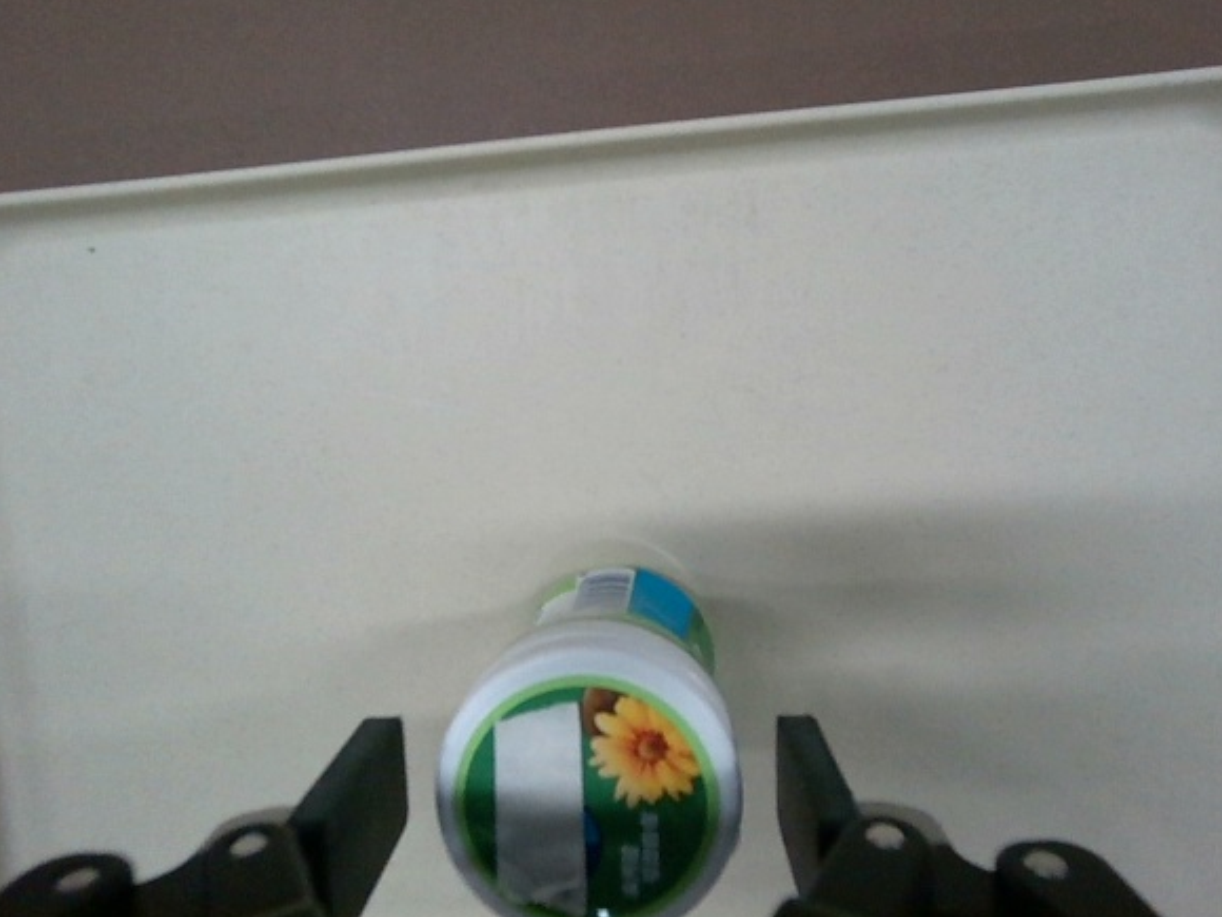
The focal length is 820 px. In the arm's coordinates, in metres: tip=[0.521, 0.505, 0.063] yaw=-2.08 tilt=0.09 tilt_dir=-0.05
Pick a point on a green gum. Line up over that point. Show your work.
Green gum: pixel (590, 797)
Spot straight below the gripper: (593, 737)
Error right in the picture ≈ 0.000 m
Error up in the picture ≈ -0.007 m
Picture right, in the arm's axes = (cos(yaw), sin(yaw)) = (cos(-2.08), sin(-2.08)) = (-0.487, -0.873)
Picture up, in the arm's axes = (-sin(yaw), cos(yaw)) = (0.873, -0.487)
Move = error right × picture right + error up × picture up = 0.000 × (-0.487, -0.873) + (-0.007) × (0.873, -0.487) = (-0.006, 0.003) m
New position = tip + move = (0.521, 0.505) + (-0.006, 0.003) = (0.515, 0.508) m
Distance to move = √((-0.006)² + 0.003²) = 0.007 m
Lined up already (within 0.02 m)? 0.007 < 0.02, so yes
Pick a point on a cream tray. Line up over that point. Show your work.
Cream tray: pixel (1012, 376)
Spot straight below the gripper: (593, 737)
Error right in the picture ≈ 0.106 m
Error up in the picture ≈ 0.071 m
Picture right, in the arm's axes = (cos(yaw), sin(yaw)) = (cos(-2.08), sin(-2.08)) = (-0.487, -0.873)
Picture up, in the arm's axes = (-sin(yaw), cos(yaw)) = (0.873, -0.487)
Move = error right × picture right + error up × picture up = 0.106 × (-0.487, -0.873) + 0.071 × (0.873, -0.487) = (0.010, -0.127) m
New position = tip + move = (0.521, 0.505) + (0.010, -0.127) = (0.531, 0.378) m
Distance to move = √(0.010² + (-0.127)²) = 0.127 m
Lined up already (within 0.02 m)? 0.127 ≥ 0.02, so no
